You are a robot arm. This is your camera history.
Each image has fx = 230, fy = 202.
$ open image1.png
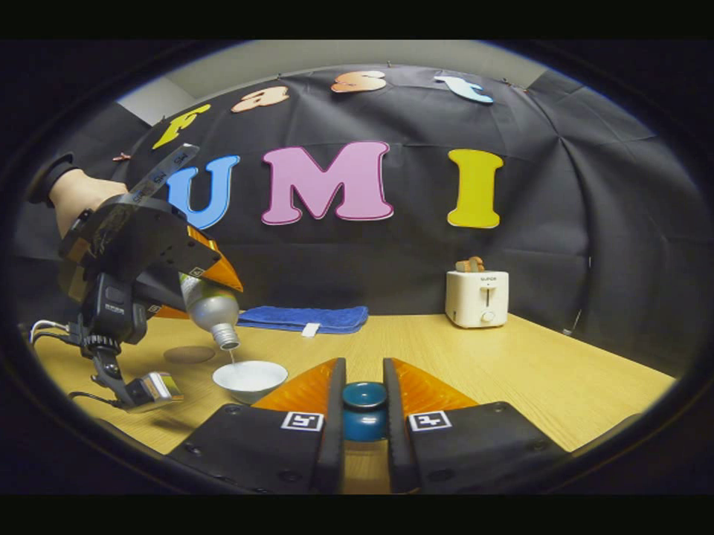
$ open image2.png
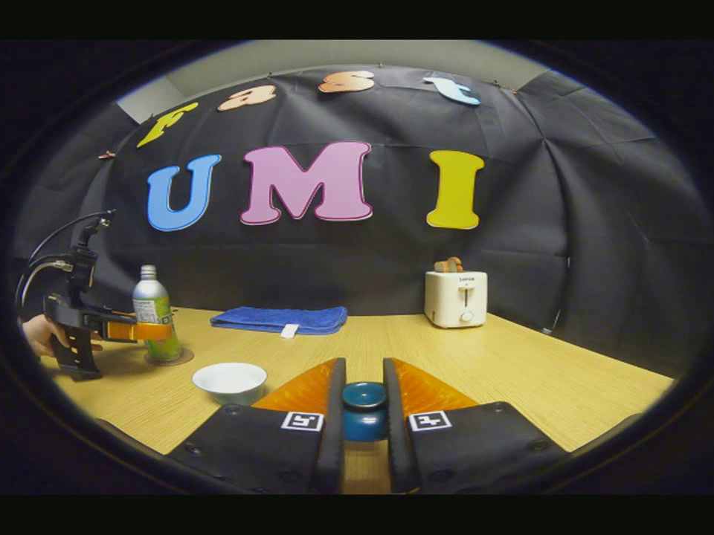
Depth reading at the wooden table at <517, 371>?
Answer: 8.5 inches
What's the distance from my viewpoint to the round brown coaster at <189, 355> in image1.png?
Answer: 10.6 inches
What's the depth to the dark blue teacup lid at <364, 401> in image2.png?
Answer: 3.5 inches
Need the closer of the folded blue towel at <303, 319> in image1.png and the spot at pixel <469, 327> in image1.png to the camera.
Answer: The spot at pixel <469, 327> in image1.png
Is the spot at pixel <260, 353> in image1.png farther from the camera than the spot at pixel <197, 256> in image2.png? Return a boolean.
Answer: False
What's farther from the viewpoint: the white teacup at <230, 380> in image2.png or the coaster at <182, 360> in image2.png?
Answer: The coaster
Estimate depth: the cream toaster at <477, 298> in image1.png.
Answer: 17.6 inches
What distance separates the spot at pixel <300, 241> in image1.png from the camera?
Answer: 24.0 inches
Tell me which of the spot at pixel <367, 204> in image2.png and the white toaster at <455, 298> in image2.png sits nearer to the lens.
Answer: The white toaster at <455, 298> in image2.png
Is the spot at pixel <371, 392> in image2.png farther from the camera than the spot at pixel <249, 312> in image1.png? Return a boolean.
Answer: False
